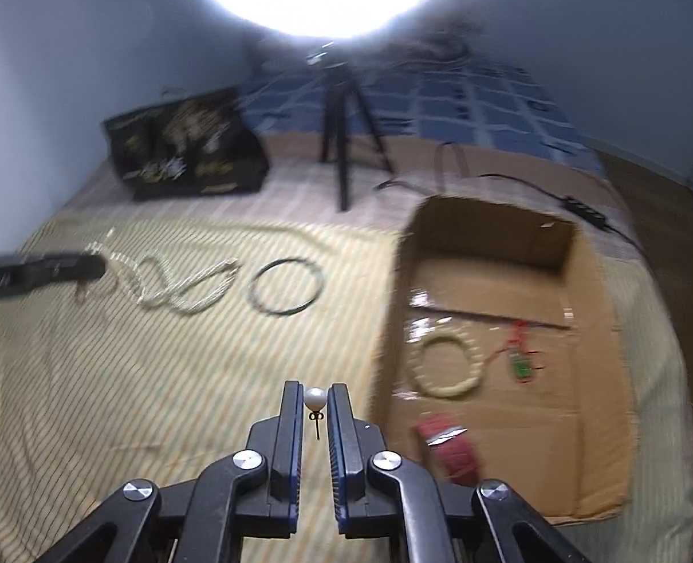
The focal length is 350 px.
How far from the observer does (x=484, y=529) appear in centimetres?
5.1

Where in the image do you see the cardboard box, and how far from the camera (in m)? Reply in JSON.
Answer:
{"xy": [490, 228], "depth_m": 0.319}

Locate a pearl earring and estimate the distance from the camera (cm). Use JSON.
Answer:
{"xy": [314, 398], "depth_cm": 11.8}

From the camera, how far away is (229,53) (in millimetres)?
937

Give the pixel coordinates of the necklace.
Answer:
(181, 291)

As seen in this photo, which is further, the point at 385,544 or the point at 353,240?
the point at 353,240

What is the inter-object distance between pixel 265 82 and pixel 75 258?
1.01 m

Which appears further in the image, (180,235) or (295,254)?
(180,235)

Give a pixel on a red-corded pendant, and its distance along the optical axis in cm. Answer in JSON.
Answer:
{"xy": [519, 359], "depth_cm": 25.9}

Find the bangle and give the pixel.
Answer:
[287,285]

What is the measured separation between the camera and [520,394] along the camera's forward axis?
9.41 inches

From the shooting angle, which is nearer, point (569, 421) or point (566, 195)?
point (569, 421)

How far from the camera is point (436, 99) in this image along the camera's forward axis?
767 millimetres

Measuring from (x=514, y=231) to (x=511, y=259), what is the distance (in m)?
0.03

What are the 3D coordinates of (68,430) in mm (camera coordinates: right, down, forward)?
(-253, 136, 227)

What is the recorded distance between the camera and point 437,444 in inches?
6.61

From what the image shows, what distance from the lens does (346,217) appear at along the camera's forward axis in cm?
40.9

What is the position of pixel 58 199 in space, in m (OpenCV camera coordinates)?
(-0.552, -0.172, 0.502)

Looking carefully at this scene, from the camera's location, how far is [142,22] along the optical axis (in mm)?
568

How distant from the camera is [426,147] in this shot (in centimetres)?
53.0

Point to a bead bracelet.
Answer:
[447,365]

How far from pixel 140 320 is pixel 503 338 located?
345 mm

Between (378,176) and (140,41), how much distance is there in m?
0.69
